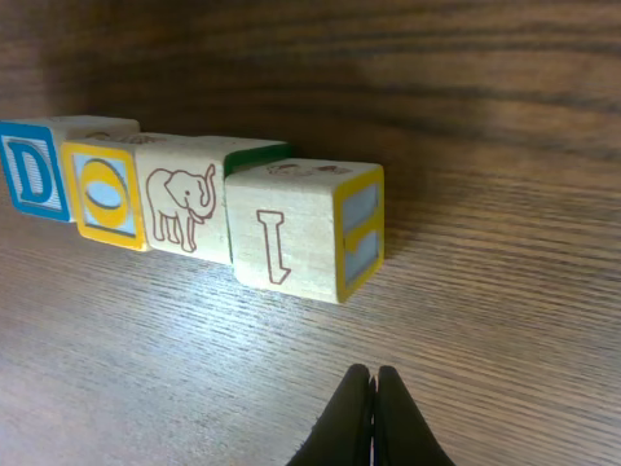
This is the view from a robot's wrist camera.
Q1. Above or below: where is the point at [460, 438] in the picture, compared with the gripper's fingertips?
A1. Below

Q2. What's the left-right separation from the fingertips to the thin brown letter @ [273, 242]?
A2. Left 23 millimetres

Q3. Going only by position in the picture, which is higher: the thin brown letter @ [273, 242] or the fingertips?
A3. The thin brown letter @ [273, 242]

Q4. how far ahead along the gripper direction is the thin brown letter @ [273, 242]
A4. 20 millimetres

